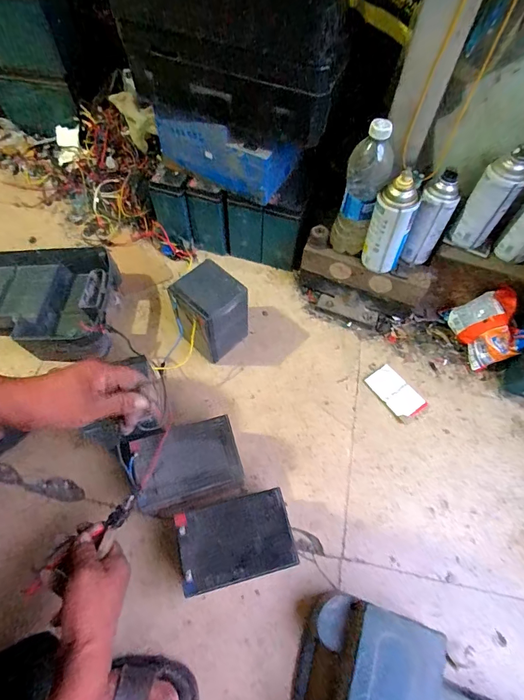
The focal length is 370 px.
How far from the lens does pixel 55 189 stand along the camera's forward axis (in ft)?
2.988

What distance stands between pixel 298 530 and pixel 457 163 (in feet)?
2.084

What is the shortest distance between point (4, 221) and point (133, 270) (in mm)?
355

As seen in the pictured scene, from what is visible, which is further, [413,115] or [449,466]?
[449,466]

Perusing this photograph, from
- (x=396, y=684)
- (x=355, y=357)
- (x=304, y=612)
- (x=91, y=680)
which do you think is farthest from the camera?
(x=355, y=357)

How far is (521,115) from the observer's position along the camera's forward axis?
21.01 inches

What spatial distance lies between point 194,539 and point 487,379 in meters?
0.608

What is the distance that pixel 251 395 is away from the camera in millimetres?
685

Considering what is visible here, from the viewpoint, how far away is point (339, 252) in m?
0.708

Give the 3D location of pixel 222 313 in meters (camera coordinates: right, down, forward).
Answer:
(-0.065, -0.060, 0.607)

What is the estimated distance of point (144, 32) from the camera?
20.81 inches

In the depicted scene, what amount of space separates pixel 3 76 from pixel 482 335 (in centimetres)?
121.9

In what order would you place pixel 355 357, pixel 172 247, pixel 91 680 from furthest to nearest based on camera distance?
pixel 172 247 → pixel 355 357 → pixel 91 680

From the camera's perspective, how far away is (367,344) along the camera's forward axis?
0.752 m

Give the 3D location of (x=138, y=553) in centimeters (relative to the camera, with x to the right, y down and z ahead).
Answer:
(-17.8, 29.3, 54.0)

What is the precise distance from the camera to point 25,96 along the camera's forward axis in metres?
0.940

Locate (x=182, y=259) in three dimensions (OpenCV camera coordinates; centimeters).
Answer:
(-17.3, -19.9, 81.8)

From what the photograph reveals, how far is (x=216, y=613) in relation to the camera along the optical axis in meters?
0.518

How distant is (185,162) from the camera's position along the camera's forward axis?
0.694 metres

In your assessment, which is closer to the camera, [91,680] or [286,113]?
[91,680]

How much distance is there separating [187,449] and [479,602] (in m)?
0.481

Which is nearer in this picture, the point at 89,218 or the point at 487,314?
the point at 487,314

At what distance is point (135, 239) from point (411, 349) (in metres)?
0.648
